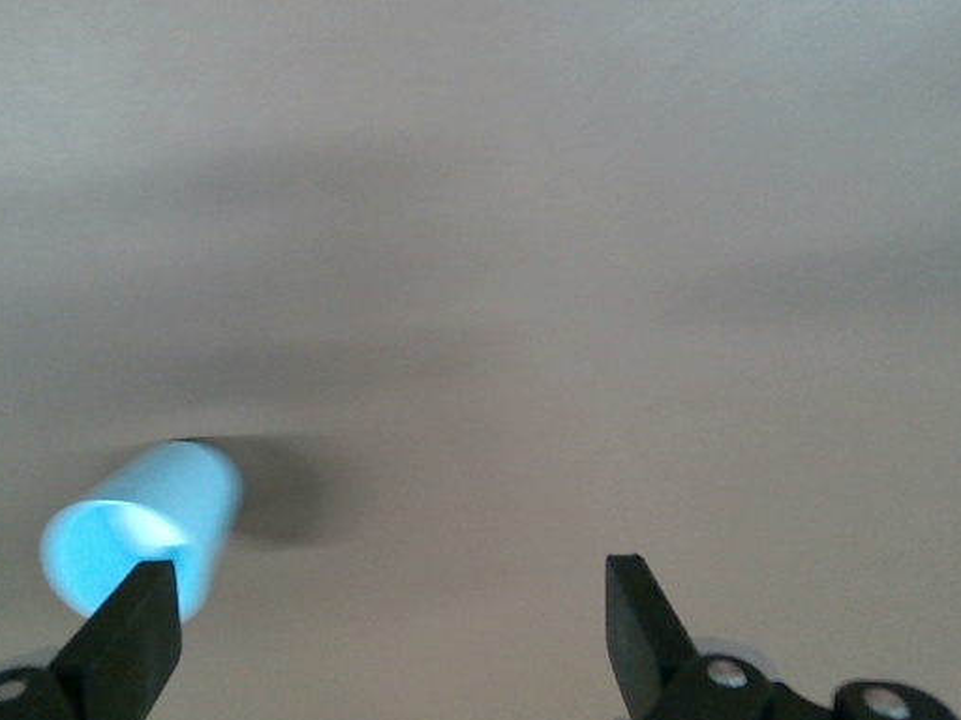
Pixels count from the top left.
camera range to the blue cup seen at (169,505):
0.363 m.
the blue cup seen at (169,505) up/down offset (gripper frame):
Down 0.066 m.
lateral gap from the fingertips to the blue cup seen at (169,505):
Left 0.125 m.
